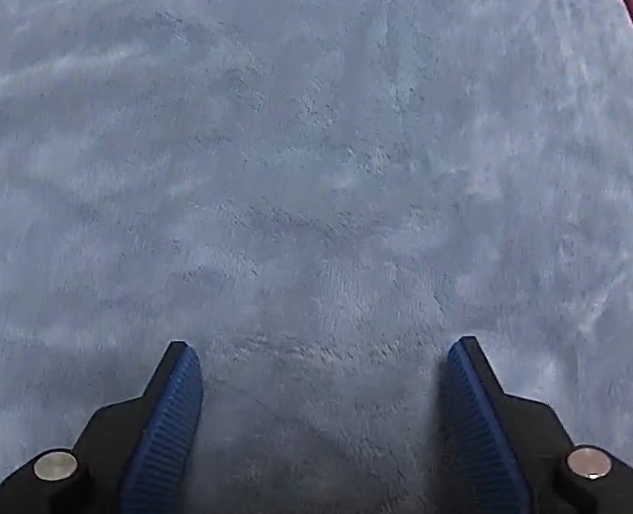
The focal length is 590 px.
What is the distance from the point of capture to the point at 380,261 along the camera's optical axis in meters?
0.142

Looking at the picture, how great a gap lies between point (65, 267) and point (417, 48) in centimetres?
12.1

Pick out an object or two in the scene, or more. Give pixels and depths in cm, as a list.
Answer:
- blue cloth (222, 53): 17.0 cm

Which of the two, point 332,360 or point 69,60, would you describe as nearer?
point 332,360

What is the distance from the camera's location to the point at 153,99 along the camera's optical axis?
16.3 cm

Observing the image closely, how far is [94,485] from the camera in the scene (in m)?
0.079

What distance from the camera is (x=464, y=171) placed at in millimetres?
152

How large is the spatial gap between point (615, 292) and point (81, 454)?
12.7cm

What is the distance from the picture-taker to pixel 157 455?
93 millimetres

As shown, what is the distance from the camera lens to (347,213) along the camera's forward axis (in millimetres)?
147

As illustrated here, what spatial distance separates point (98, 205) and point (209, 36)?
0.066 m

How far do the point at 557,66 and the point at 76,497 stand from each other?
0.570 feet

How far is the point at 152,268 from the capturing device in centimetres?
14.1

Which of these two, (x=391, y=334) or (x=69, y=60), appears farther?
(x=69, y=60)

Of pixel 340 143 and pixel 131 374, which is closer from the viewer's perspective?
pixel 131 374

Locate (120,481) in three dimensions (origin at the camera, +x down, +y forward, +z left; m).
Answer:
(0.034, 0.080, 0.029)

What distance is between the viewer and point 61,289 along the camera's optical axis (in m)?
0.139

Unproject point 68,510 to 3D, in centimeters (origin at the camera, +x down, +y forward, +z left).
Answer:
(3.7, 7.3, 3.5)
